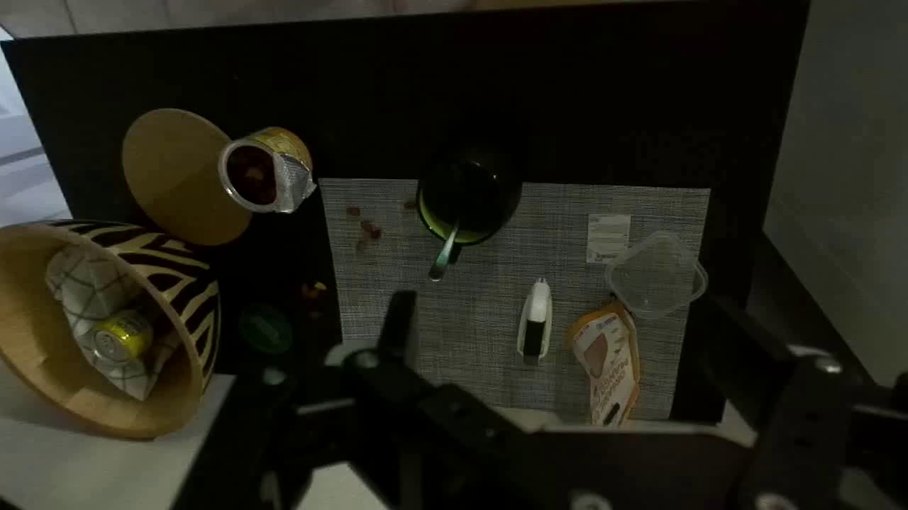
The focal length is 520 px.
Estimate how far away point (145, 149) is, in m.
0.68
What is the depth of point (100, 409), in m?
0.71
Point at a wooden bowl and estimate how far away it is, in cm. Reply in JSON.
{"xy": [39, 349], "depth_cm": 70.7}
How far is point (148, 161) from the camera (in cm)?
68.4
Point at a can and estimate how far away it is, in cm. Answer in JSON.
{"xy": [266, 160], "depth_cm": 60.7}
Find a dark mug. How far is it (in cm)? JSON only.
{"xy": [471, 183], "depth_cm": 49.7}
